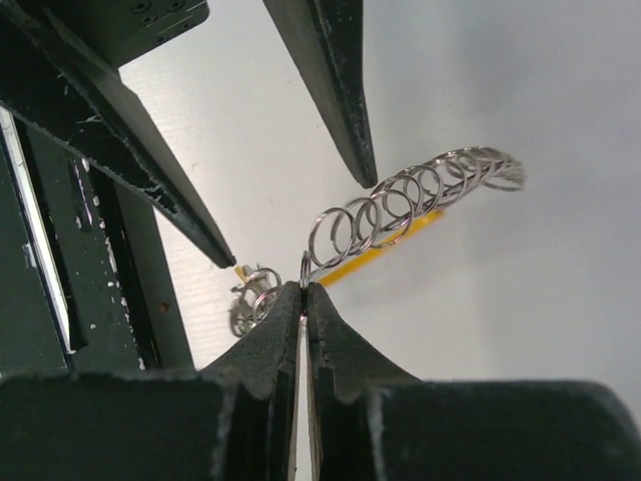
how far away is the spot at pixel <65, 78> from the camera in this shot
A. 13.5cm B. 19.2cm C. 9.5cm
C.

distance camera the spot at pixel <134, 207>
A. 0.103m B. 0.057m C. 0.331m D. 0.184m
C.

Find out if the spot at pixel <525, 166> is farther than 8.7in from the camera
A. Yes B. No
A.

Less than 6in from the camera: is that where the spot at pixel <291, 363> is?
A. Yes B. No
A.

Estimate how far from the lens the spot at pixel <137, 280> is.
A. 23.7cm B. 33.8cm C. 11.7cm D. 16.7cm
B.

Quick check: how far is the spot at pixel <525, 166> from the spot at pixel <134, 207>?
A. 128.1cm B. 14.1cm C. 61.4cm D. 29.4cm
D.

